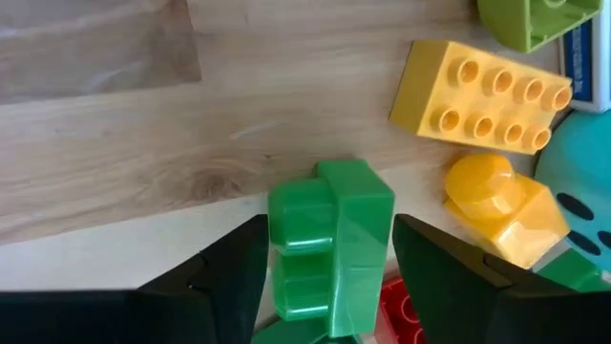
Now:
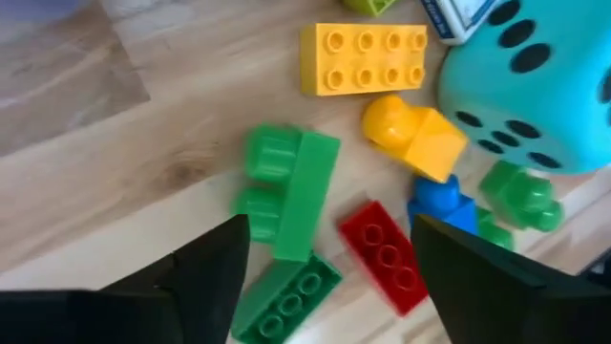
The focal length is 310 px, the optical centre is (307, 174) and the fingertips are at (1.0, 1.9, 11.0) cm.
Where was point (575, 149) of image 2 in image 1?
out of view
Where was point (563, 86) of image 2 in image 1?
out of view
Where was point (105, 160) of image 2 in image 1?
[121, 143]
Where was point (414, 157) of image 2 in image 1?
[504, 240]
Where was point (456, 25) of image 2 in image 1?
[604, 89]
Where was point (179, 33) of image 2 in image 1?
[265, 4]
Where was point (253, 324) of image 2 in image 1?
out of view
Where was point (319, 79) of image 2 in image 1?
[426, 115]
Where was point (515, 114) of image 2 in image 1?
out of view
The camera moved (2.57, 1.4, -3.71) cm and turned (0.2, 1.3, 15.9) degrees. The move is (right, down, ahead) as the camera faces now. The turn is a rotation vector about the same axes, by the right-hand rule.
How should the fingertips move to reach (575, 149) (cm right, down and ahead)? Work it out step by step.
Same point in image 1: out of view, so can't triangulate
Estimated depth ≈ 14.6 cm
Right of the camera ≈ 12.8 cm
Down from the camera ≈ -1.2 cm
Offset = (right, down, depth) − fingertips = (12.8, -1.2, 14.6) − (1.0, 1.9, 11.0) = (11.8, -3.1, 3.6) cm
Would closing now pinch that exact spot? no
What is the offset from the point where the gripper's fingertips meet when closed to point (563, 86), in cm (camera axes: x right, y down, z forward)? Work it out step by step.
Same point in image 1: out of view, so can't triangulate
Estimated depth ≈ 13.3 cm
Right of the camera ≈ 11.2 cm
Down from the camera ≈ -3.8 cm
Offset = (right, down, depth) − fingertips = (11.2, -3.8, 13.3) − (1.0, 1.9, 11.0) = (10.2, -5.7, 2.3) cm
Would closing now pinch that exact spot? no
